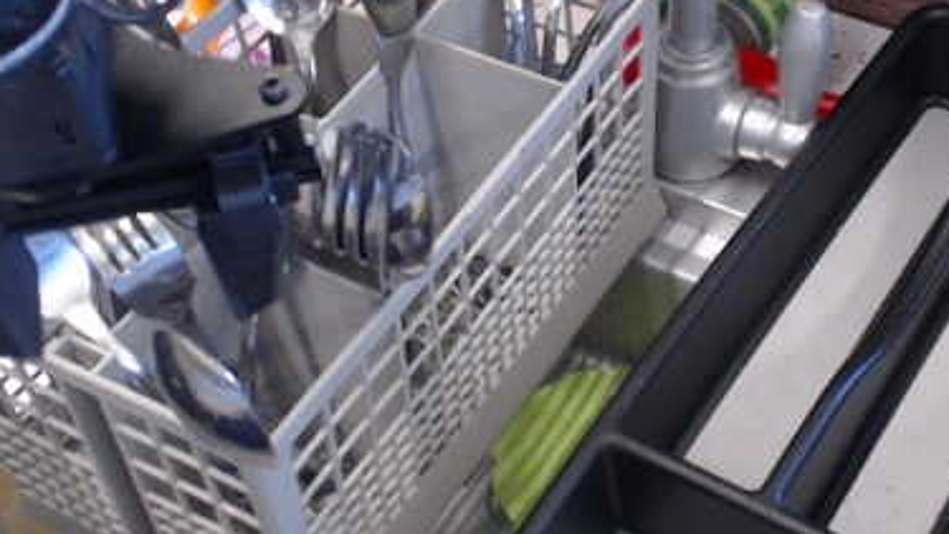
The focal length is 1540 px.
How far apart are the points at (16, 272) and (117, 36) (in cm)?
7.2
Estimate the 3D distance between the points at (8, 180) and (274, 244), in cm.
5.7
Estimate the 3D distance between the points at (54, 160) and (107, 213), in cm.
3.1
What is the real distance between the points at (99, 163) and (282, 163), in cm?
3.8
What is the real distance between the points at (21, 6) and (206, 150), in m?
0.06
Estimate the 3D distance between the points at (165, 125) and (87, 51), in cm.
2.1
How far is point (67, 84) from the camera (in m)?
0.28
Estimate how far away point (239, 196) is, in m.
0.32
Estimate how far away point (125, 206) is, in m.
0.32
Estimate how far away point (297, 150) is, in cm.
32.4
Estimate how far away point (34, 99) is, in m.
0.28
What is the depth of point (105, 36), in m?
0.31
